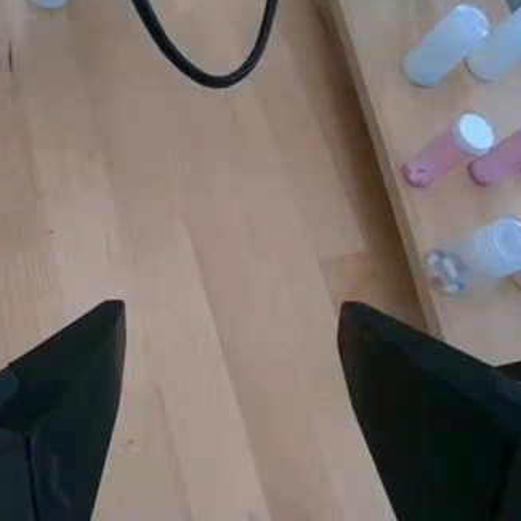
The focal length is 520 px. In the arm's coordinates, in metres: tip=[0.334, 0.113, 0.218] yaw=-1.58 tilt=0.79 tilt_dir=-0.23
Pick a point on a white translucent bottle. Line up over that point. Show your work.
White translucent bottle: at (496, 254)
Going straight down, the gripper lands at: (128, 407)
Gap right in the image ≈ 0.206 m
Gap up in the image ≈ 0.084 m
Image right, in the arm's axes = (cos(yaw), sin(yaw)) = (cos(-1.58), sin(-1.58)) = (-0.009, -1.000)
Image up, in the arm's axes = (-sin(yaw), cos(yaw)) = (1.000, -0.009)
Move = gap right · image right + gap up · image up = 0.206 · (-0.009, -1.000) + 0.084 · (1.000, -0.009) = (0.082, -0.207) m
Target = tip + move = (0.334, 0.113) + (0.082, -0.207) = (0.416, -0.094) m
Distance to move = √(0.082² + (-0.207)²) = 0.223 m
Lined up to begin with (within 0.02 m)? 0.223 ≥ 0.02, so no
